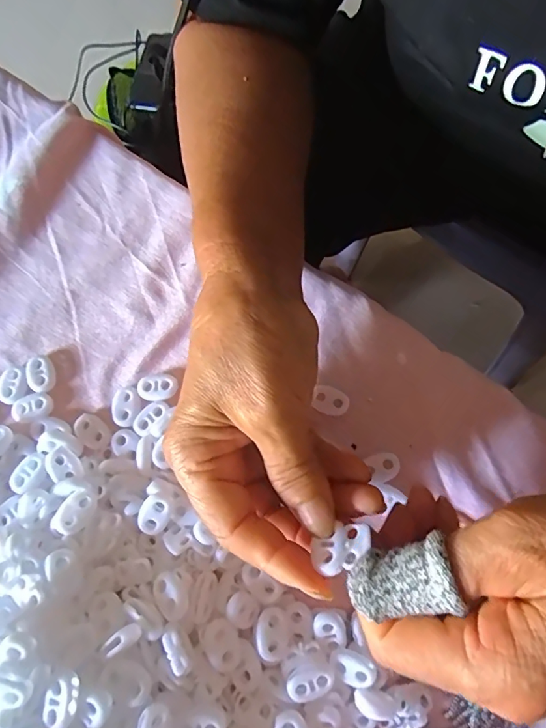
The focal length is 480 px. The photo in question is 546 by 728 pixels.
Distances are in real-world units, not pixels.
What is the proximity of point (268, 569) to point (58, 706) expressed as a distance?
0.10 meters

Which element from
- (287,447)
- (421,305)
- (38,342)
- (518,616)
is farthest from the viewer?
(421,305)

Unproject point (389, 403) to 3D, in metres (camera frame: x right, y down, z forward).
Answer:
(0.067, 0.022, 0.270)

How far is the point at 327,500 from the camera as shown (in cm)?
20.5

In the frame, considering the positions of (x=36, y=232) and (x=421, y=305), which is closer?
(x=36, y=232)

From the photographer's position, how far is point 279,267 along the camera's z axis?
23.3cm

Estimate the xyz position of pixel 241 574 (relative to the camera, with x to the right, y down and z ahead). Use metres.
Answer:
(-0.015, 0.105, 0.242)

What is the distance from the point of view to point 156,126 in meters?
0.64

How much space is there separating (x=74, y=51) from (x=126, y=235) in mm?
1841

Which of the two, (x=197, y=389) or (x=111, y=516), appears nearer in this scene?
(x=197, y=389)

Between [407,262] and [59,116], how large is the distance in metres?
0.66

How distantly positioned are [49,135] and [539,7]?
0.29 metres

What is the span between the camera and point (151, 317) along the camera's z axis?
0.29 meters

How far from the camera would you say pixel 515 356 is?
0.65 m

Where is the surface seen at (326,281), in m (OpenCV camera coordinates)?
(0.033, -0.051, 0.291)

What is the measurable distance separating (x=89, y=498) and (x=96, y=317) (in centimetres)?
10.8

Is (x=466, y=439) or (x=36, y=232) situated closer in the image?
(x=466, y=439)

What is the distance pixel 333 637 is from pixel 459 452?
114mm

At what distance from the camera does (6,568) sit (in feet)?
0.77

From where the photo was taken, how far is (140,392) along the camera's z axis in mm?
276

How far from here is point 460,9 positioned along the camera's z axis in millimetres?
210

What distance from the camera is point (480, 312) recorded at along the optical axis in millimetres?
790

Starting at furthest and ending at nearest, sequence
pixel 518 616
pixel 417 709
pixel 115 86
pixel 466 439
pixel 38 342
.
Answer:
pixel 115 86
pixel 38 342
pixel 466 439
pixel 417 709
pixel 518 616
